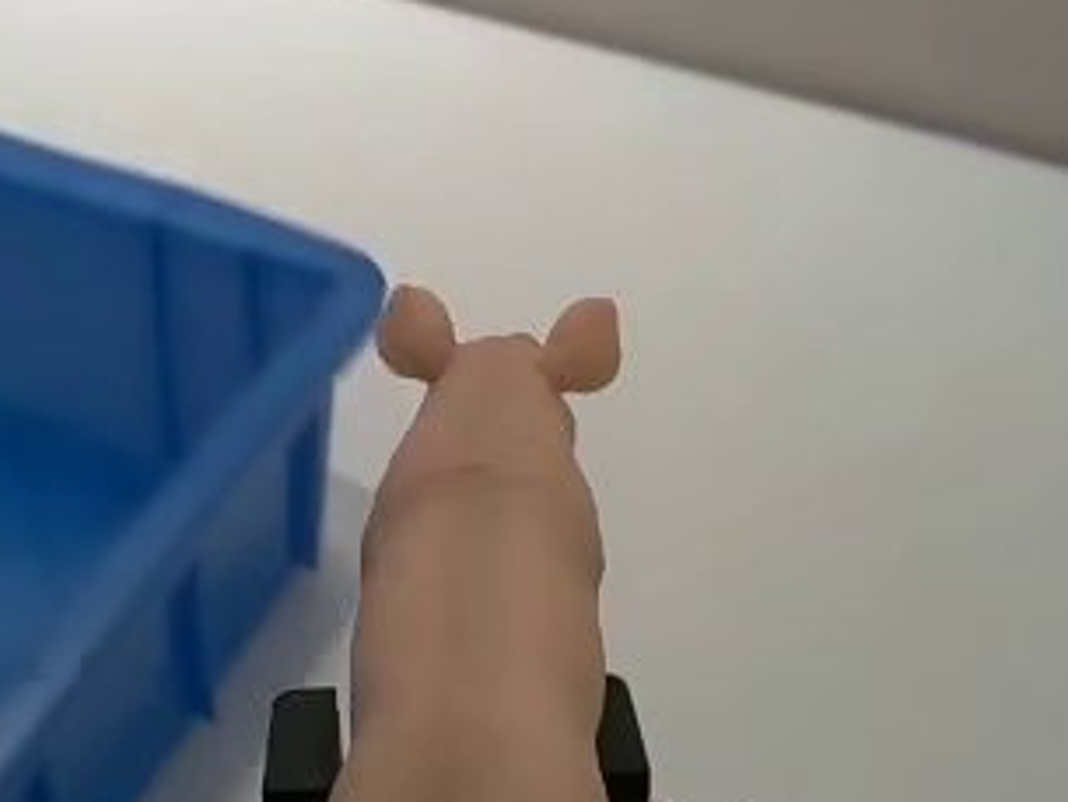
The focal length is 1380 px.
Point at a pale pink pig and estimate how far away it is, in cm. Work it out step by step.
Location: (477, 551)
Endpoints: (354, 644), (602, 658)
Size in pixels = √((602 - 354)² + (658 - 644)²) = 248 px
Real size ≈ 2.7 cm
Distance = focal length × real size / size in pixels = 1380 × 2.7 / 248 = 15.0 cm
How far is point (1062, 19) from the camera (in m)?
0.46
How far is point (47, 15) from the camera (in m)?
0.51
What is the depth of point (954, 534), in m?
0.34
